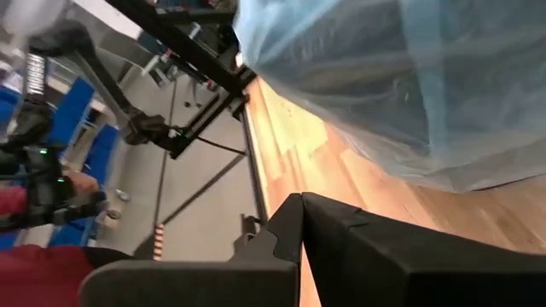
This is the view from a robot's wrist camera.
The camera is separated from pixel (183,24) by 54.8 centimeters.
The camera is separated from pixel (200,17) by 54.3 centimeters.
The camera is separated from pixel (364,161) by 34.0 centimeters.
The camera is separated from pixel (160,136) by 72.3 centimeters.
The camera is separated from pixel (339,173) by 35.9 centimeters.
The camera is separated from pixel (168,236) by 230.2 centimeters.
